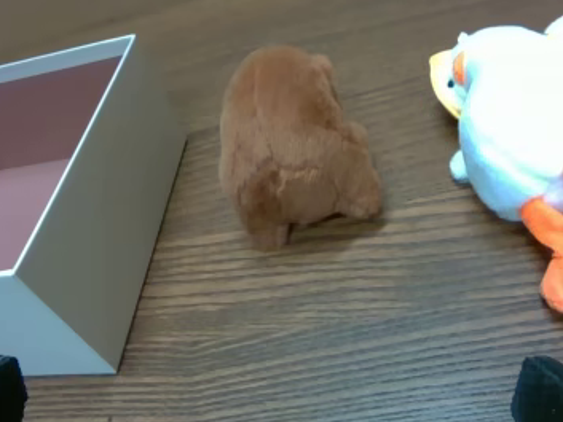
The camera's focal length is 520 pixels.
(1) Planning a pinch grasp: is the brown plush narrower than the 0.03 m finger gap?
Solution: no
